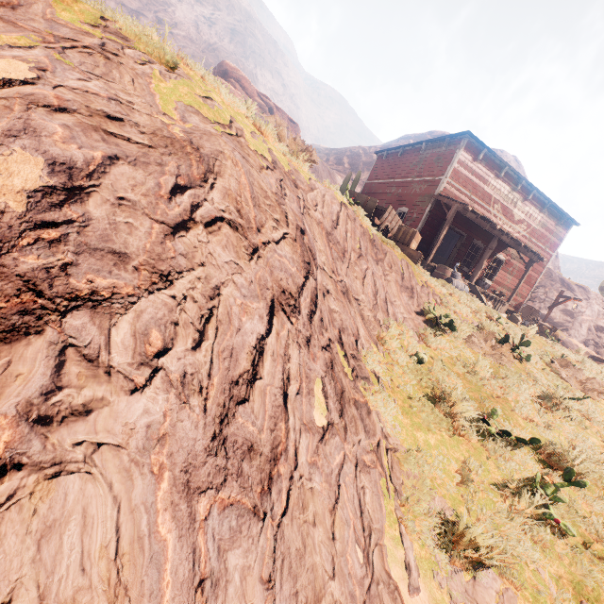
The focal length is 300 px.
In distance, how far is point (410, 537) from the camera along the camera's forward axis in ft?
8.56

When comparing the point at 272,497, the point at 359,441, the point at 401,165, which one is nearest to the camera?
the point at 272,497

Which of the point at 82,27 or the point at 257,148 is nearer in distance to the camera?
the point at 82,27

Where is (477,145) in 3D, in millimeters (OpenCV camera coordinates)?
(8478, -7564, 14625)

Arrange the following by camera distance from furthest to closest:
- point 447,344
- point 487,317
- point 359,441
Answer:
1. point 487,317
2. point 447,344
3. point 359,441

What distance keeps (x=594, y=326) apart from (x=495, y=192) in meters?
26.5

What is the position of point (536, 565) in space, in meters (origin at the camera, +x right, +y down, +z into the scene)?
(2.24, 2.52, 2.88)

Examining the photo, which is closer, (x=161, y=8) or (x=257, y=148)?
(x=257, y=148)

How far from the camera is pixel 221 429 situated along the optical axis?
168 cm

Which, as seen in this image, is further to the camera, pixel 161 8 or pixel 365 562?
pixel 161 8

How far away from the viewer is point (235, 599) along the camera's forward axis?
1.46 metres

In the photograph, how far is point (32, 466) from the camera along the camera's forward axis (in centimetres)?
107

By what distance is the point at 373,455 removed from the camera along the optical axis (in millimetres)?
2980

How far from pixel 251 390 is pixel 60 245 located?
1.31 m

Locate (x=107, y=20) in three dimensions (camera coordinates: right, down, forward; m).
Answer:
(-2.27, -3.28, 3.52)

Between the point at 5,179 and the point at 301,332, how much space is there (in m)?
2.22

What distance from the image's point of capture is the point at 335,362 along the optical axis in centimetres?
332

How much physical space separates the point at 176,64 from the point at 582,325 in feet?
134

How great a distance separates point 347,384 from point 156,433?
7.35 feet

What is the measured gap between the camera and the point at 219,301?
6.66 ft

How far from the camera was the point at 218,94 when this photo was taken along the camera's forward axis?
477cm

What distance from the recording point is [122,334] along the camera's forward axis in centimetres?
146

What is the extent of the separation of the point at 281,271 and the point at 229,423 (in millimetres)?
1497
